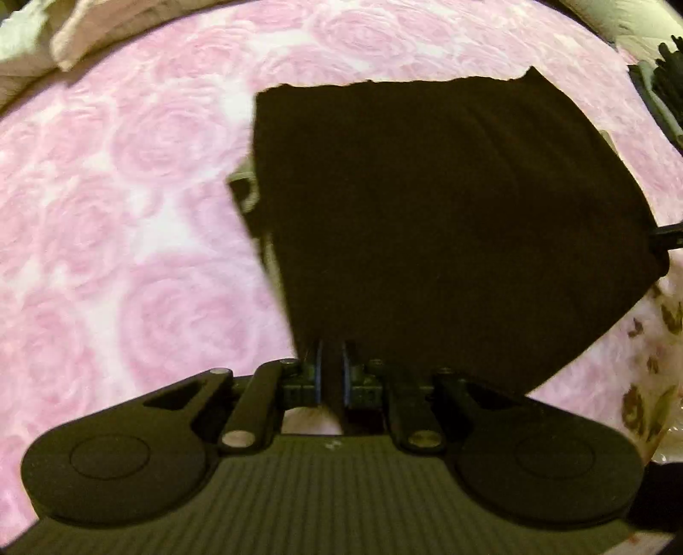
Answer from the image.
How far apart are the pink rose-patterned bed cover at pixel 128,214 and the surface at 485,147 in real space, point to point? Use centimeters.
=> 29.7
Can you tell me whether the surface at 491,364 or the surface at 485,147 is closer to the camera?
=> surface at 491,364
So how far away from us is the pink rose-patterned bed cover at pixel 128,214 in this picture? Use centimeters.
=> 21.5
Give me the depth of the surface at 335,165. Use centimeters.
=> 22.0
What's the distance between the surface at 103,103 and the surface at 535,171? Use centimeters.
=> 46.5
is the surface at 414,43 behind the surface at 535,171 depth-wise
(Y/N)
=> Y
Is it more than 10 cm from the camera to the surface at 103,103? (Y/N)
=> Y
